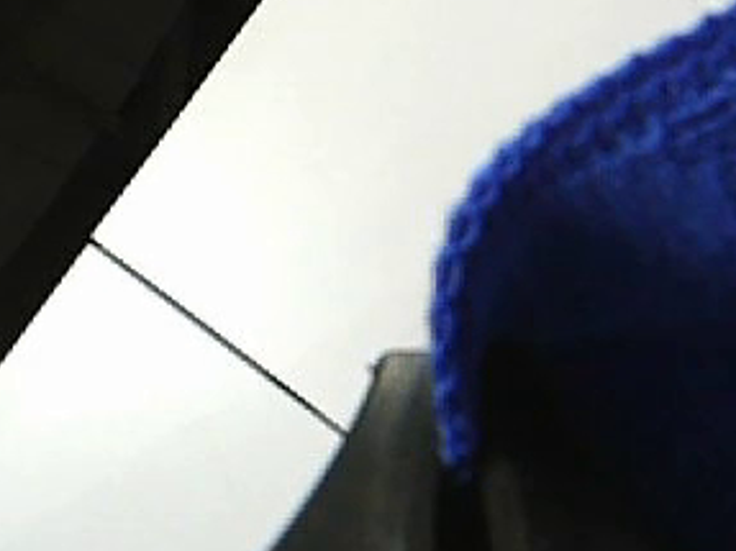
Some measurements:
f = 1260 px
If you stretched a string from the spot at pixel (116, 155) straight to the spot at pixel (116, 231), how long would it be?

I get 229.3 centimetres.

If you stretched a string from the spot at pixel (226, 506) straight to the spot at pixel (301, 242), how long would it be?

I get 18.7 centimetres.

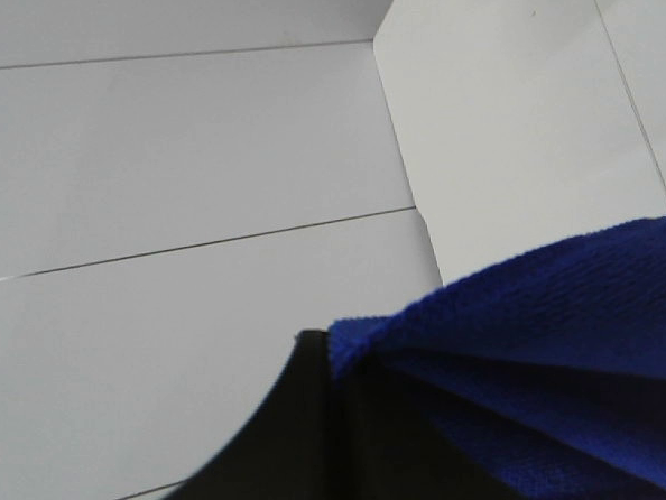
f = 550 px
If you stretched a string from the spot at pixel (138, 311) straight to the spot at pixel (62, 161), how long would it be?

I get 30.9 centimetres.

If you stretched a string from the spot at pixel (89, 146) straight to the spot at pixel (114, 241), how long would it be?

I get 18.9 centimetres.

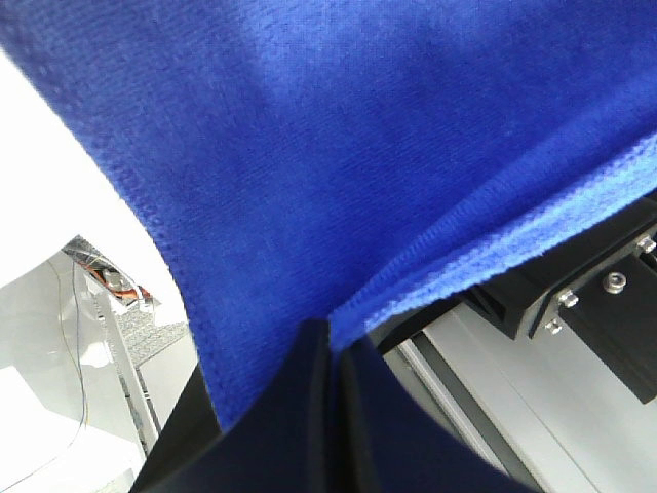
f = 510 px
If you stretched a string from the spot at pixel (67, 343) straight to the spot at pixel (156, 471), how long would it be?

I get 61.8 centimetres.

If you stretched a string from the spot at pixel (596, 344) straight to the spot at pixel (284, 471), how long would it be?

I get 23.6 centimetres.

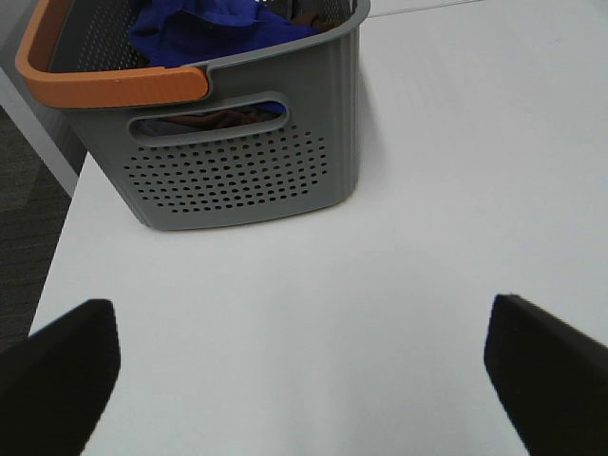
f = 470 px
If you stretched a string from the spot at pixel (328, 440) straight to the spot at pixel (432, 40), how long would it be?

I get 51.4 centimetres.

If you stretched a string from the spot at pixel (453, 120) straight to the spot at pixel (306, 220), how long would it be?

I get 21.1 centimetres.

